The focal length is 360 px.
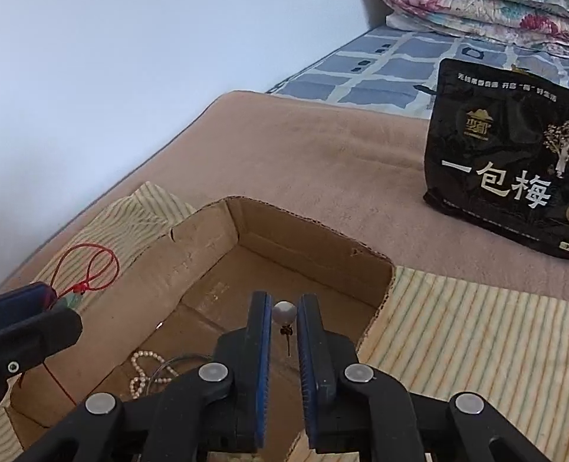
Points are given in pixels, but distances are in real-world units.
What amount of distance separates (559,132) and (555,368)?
193 mm

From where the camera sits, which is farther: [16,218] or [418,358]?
[16,218]

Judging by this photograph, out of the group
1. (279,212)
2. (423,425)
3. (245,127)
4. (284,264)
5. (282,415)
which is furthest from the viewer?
(245,127)

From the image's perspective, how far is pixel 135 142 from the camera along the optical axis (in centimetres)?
50.0

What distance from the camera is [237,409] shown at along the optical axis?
0.07 meters

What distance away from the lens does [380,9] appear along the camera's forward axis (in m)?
1.01

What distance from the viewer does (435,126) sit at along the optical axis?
0.31m

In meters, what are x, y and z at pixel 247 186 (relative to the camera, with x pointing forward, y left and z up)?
(0.427, 0.044, 0.053)

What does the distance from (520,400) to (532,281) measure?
11.4 cm

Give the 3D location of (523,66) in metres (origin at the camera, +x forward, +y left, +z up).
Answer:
(0.646, -0.561, 0.370)

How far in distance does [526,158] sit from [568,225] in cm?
7.4

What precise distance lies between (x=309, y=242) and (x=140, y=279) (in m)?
0.14

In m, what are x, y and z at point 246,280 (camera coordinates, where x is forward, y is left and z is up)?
(0.311, 0.032, -0.043)

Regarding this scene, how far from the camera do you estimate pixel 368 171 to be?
0.41 m

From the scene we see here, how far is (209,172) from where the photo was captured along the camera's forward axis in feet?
1.51

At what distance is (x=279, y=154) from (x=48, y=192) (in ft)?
1.04

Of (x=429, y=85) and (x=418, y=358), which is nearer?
(x=418, y=358)

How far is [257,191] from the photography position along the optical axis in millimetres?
416

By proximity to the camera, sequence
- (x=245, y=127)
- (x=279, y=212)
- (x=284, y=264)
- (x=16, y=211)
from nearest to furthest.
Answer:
1. (x=279, y=212)
2. (x=284, y=264)
3. (x=16, y=211)
4. (x=245, y=127)

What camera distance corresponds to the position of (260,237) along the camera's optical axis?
320 millimetres

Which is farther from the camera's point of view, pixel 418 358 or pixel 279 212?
pixel 279 212

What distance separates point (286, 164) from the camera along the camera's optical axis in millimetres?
449

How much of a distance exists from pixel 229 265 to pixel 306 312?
8.72 inches
